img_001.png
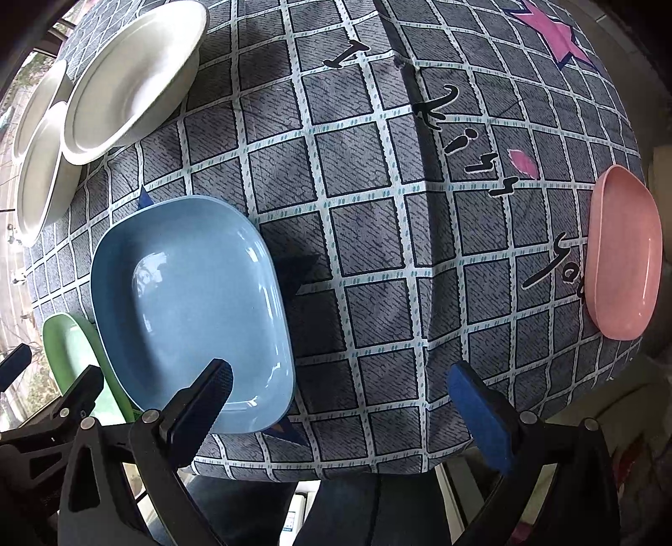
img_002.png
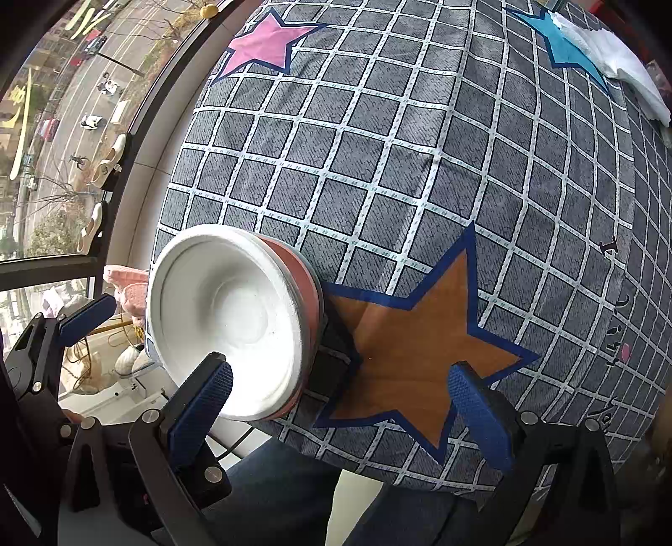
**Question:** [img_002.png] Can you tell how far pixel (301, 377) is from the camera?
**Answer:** approximately 20.5 centimetres

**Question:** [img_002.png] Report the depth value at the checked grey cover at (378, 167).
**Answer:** approximately 25.4 centimetres

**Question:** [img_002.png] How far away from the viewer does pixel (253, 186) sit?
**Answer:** approximately 28.0 centimetres

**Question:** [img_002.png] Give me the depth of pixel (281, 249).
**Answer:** approximately 22.3 centimetres

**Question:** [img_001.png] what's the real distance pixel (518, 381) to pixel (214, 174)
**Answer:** approximately 35.4 centimetres

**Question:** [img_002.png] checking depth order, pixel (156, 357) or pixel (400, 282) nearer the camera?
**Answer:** pixel (400, 282)

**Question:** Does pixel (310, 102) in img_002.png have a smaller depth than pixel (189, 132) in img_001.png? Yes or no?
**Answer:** no

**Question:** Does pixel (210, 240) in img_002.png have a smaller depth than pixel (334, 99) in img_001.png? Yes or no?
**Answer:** no

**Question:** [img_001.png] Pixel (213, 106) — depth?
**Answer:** approximately 16.8 centimetres

